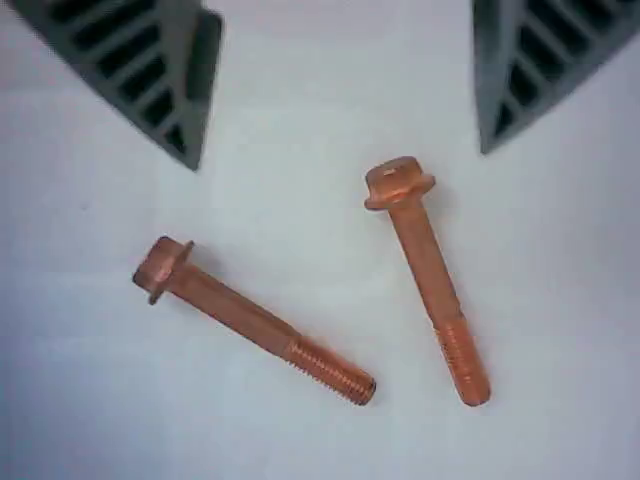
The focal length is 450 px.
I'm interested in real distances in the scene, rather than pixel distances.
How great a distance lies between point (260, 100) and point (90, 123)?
10.5 centimetres

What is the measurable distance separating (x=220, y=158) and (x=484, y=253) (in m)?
0.170

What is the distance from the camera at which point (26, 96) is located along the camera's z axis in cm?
28.2

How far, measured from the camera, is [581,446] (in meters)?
0.256

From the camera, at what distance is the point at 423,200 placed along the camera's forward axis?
27.7 cm

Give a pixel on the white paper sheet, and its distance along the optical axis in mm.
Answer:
[301, 444], 254 mm

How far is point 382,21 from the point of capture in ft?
0.958

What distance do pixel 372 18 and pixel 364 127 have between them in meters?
0.073

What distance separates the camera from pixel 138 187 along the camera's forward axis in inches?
10.82

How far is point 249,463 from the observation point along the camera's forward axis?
0.825ft

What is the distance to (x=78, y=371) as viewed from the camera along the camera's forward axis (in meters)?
0.258

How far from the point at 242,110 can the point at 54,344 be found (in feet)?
0.576

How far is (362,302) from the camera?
0.877 ft

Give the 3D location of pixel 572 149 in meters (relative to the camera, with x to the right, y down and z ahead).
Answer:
(0.163, -0.052, 0.283)

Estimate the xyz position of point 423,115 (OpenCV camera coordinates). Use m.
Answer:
(0.071, -0.074, 0.284)
